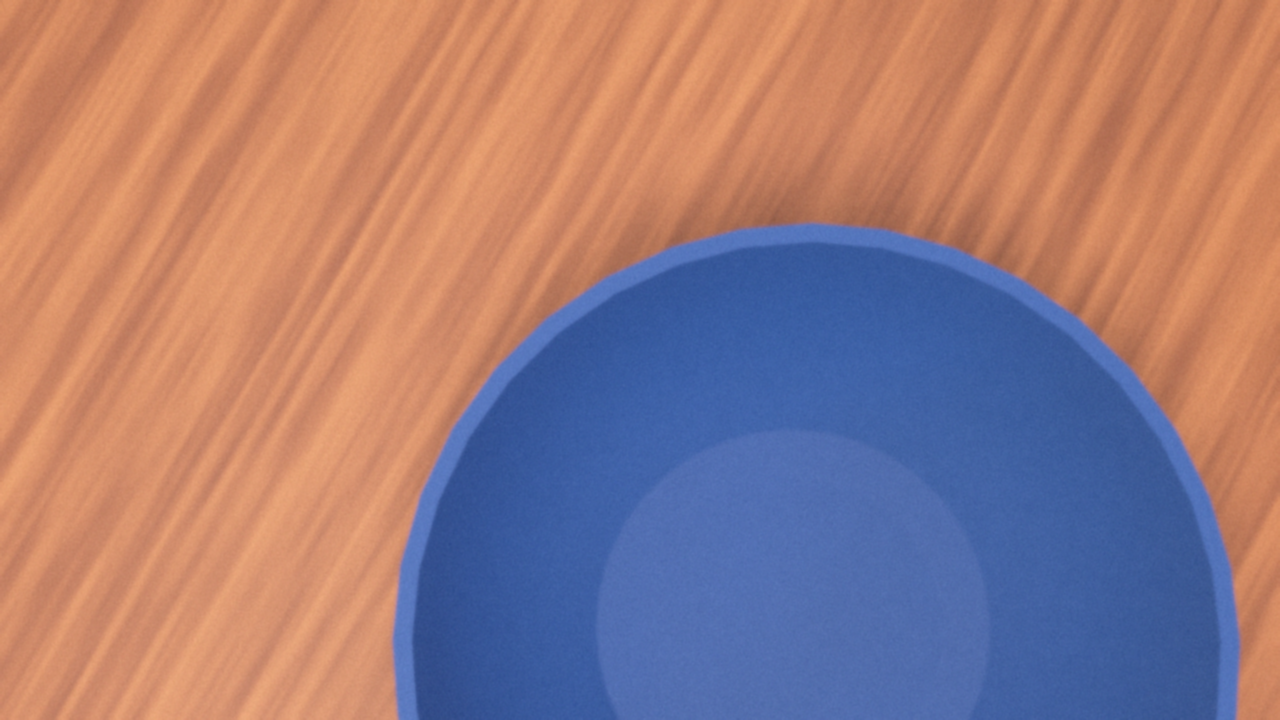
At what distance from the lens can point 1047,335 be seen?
0.251 m

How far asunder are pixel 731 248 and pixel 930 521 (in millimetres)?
68

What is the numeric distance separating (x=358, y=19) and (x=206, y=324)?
6.4cm

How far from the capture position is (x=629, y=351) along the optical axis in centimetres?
26.3

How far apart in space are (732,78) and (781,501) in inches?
3.12

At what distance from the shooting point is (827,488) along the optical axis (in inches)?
11.09

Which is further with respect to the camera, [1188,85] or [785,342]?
[1188,85]

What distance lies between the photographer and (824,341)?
271mm

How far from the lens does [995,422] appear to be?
27.0 cm

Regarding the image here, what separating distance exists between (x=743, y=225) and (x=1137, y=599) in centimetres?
9.5

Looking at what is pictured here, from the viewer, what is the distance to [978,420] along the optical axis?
27.2cm

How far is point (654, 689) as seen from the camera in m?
0.278

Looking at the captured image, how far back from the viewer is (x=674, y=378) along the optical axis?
0.272 metres

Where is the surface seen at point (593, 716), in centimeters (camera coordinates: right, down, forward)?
(-0.8, 6.2, 27.4)

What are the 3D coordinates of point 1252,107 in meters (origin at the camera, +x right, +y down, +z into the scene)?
(0.114, -0.047, 0.293)

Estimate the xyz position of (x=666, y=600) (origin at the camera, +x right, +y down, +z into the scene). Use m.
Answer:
(0.005, 0.043, 0.280)

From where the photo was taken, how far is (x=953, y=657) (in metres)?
0.278

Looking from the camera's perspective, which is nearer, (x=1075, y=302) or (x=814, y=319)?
(x=814, y=319)

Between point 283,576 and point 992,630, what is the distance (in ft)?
0.418

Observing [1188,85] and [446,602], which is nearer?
[446,602]

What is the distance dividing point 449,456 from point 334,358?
5.2 centimetres
